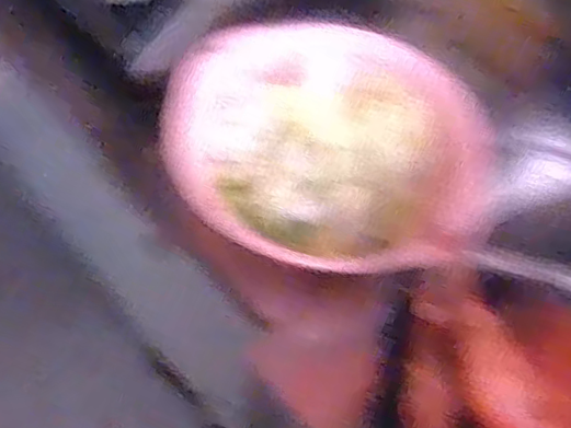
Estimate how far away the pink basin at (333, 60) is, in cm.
56.9
